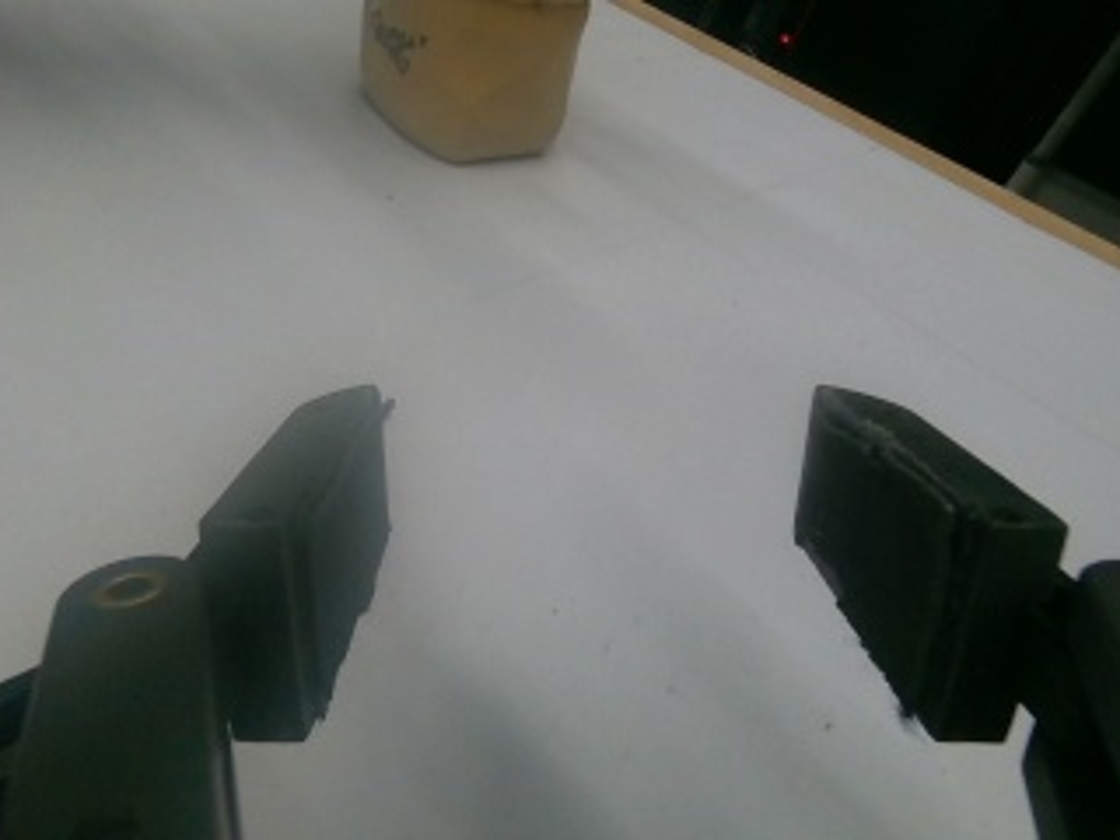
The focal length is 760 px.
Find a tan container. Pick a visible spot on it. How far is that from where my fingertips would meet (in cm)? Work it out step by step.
Where the fingertips would meet: pixel (594, 463), depth ≈ 11.2 cm
Tan container: pixel (467, 61), depth ≈ 25.1 cm
Forward = object depth − fingertip depth = 25.1 − 11.2 = 13.9 cm
Right of the fingertips ≈ -3.1 cm
Down from the fingertips ≈ -12.5 cm
Total distance = √(forward² + right² + down²) = √(13.9² + (-3.1)² + (-12.5)²) = 18.9 cm
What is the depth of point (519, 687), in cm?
13.9
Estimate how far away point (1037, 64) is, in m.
1.343
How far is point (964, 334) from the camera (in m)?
0.269
